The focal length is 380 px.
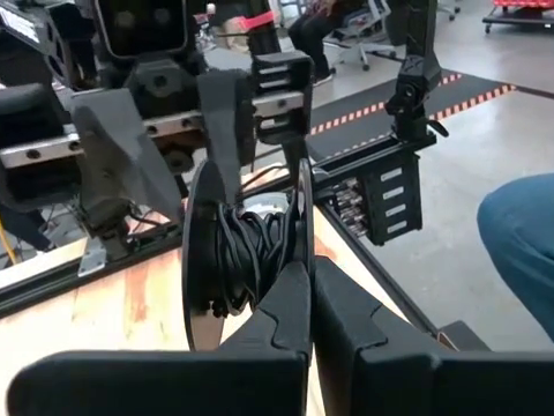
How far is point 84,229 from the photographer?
2.064 feet

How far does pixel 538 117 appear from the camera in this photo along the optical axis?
2.115m

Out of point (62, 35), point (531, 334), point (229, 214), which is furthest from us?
point (531, 334)

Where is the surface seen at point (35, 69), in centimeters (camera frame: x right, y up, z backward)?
(-31.0, 17.7, -47.6)

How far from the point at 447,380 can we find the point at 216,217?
97 mm

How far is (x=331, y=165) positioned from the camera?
75.7 cm

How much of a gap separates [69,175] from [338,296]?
19.1 cm

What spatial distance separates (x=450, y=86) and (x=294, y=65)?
295.7 centimetres

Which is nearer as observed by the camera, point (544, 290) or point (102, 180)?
point (102, 180)

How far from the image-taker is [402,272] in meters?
1.451

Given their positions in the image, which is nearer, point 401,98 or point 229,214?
point 229,214

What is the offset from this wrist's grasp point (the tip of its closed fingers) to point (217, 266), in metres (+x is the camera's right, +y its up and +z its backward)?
(-0.029, 0.002, -0.010)

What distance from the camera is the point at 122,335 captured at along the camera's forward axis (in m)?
0.546

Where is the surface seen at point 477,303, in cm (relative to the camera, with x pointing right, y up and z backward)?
(67.8, -32.3, -125.7)

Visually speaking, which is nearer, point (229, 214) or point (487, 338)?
point (229, 214)

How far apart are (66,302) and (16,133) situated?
1.840ft

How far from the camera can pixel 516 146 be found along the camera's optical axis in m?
1.948

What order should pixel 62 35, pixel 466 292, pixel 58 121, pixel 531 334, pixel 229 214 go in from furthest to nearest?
pixel 466 292 > pixel 531 334 > pixel 62 35 > pixel 58 121 > pixel 229 214

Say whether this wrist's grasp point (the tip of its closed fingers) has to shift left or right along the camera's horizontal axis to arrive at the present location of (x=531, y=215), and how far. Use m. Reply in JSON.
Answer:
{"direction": "right", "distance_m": 0.405}

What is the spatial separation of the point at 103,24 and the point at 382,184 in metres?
0.631

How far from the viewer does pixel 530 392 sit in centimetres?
3.6

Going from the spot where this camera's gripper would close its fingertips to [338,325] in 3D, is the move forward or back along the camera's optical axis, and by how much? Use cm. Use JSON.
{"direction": "back", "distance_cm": 3.8}

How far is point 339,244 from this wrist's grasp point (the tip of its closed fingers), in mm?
482

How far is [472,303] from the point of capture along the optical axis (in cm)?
126.2

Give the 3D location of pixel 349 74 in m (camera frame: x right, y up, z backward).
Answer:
(0.709, 1.312, -3.689)

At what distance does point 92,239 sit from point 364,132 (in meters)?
2.097

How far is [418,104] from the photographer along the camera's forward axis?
0.703 m
